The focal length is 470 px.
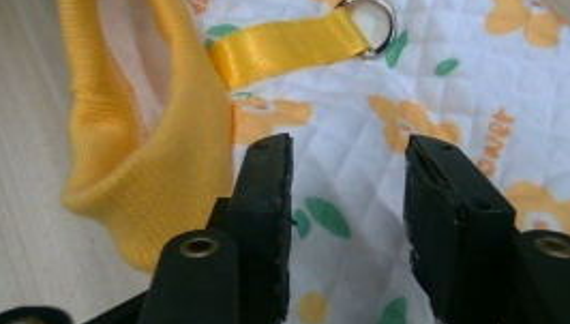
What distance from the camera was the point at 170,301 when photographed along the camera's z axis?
0.189 ft

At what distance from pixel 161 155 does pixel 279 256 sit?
3.8 centimetres

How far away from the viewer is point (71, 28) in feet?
0.36

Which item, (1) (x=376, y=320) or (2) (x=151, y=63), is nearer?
(1) (x=376, y=320)

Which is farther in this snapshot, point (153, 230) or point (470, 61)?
point (470, 61)

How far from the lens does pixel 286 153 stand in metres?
0.09

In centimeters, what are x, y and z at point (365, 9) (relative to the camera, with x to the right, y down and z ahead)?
(2.9, -5.4, 16.3)

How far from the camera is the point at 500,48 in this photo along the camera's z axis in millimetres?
141

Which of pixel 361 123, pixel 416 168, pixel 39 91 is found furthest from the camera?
pixel 39 91

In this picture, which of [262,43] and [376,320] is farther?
[262,43]

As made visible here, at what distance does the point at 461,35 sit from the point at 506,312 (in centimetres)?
10.2

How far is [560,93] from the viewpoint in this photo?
132 mm

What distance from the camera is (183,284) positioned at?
6.1 cm

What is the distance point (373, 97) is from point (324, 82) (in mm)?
16

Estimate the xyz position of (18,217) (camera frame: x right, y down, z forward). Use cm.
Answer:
(-9.1, 1.9, 16.3)

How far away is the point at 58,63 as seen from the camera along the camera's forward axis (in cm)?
18.9

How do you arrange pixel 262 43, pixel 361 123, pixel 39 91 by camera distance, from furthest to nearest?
pixel 39 91 → pixel 262 43 → pixel 361 123

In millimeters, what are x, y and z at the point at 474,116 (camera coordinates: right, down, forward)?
(57, -14, 137)

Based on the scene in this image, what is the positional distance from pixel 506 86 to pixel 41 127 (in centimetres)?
16.3

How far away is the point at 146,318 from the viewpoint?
5.5 centimetres

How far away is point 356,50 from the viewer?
0.16 m

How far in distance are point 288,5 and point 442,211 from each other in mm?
116
